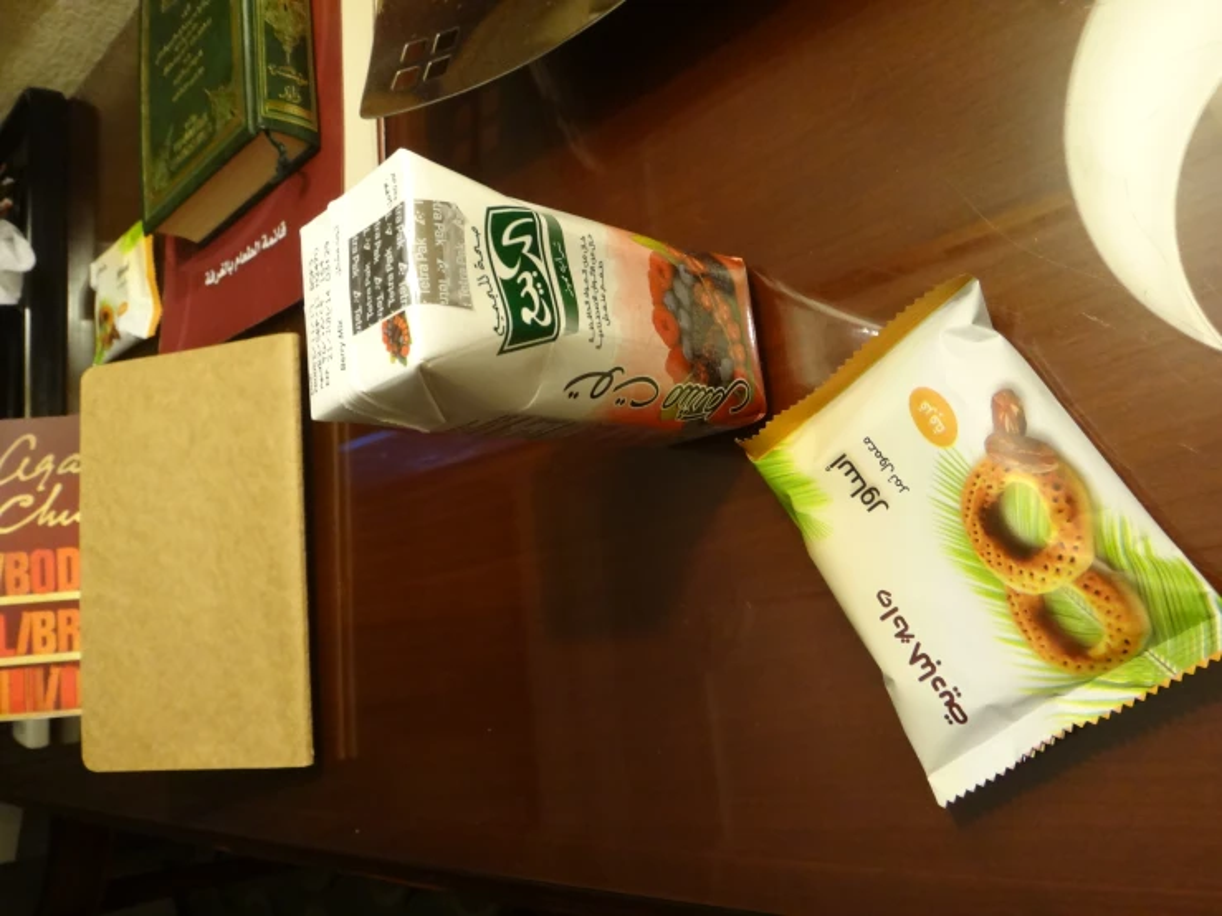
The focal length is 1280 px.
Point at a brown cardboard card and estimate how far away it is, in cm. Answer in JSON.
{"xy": [194, 562], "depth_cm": 42.4}
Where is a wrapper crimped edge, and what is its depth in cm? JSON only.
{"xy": [850, 369], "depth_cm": 28.4}
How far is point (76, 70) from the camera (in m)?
0.593
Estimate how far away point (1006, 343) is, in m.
0.261
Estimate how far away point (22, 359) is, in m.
0.580
